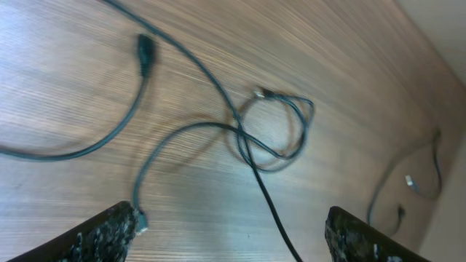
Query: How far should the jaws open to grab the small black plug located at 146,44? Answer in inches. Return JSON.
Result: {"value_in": 0.7}
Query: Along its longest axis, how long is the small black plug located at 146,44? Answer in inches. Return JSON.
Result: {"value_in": 1.7}
